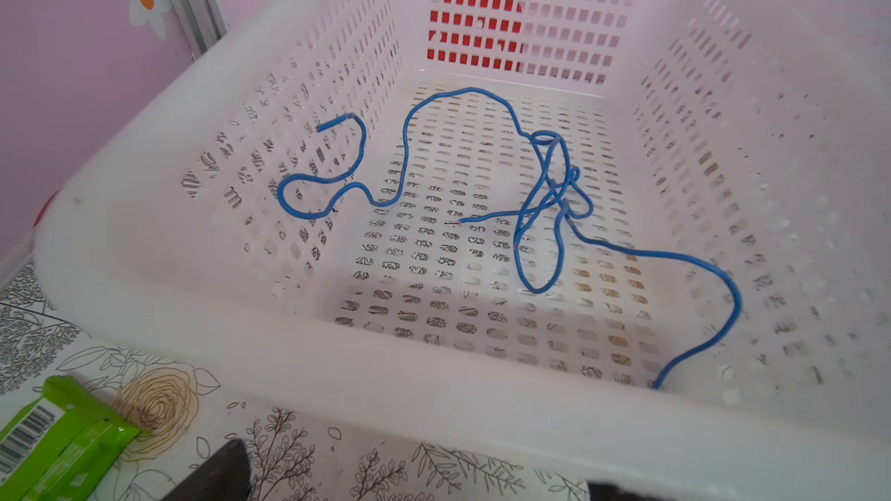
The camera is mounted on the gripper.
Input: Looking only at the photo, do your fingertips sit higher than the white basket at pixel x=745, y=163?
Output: No
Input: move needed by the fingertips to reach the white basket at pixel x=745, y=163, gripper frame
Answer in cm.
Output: Right: 16.9 cm, up: 5.0 cm, forward: 11.6 cm
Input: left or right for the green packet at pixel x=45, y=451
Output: Left
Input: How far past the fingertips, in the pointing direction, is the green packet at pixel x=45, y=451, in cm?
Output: ~2.9 cm
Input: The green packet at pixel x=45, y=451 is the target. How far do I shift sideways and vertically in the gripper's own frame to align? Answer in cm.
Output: Left: 14.5 cm, down: 3.4 cm
